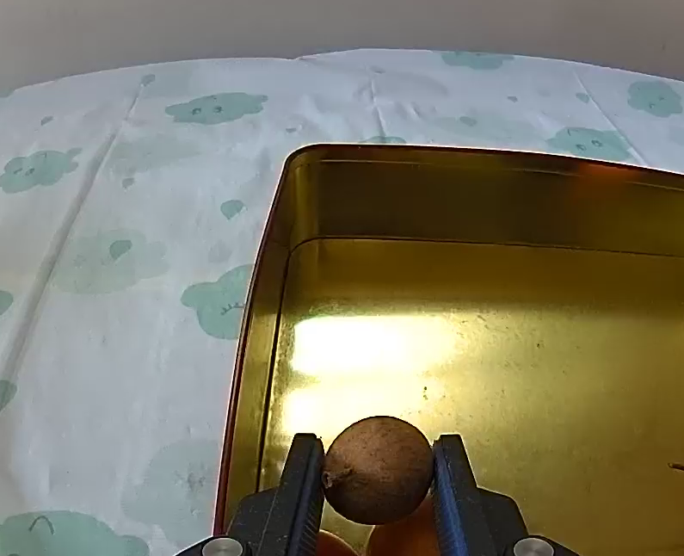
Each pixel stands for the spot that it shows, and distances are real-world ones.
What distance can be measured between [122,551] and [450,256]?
0.175 meters

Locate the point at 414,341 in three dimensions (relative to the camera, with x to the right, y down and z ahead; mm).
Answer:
(27, 24, 196)

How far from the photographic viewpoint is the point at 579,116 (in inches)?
13.31

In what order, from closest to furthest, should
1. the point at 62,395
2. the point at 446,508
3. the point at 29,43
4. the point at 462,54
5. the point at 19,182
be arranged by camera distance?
the point at 446,508 < the point at 62,395 < the point at 19,182 < the point at 462,54 < the point at 29,43

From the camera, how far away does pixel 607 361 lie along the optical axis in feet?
0.617

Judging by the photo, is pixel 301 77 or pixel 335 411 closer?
pixel 335 411

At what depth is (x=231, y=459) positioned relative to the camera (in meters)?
0.112

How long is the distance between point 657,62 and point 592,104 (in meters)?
0.270

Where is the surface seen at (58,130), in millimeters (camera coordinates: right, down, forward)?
(-200, -106, 325)

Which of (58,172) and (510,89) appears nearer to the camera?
(58,172)

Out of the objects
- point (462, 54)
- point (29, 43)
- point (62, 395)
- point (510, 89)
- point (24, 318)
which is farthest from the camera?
point (29, 43)

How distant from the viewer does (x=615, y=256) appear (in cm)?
23.2

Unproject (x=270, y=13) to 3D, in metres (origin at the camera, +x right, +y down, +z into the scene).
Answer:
(-0.074, -0.265, 0.480)

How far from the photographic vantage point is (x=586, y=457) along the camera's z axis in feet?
0.523

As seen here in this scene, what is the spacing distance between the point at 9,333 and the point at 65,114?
8.37 inches

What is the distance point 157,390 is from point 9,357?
0.074 metres

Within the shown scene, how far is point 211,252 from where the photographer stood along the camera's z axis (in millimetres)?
233

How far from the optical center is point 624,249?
23.2 cm

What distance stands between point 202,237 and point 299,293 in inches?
2.38

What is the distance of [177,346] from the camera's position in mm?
196

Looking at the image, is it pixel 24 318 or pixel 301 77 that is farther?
pixel 301 77

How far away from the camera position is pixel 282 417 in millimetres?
173

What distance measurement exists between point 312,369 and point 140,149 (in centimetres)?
19.4
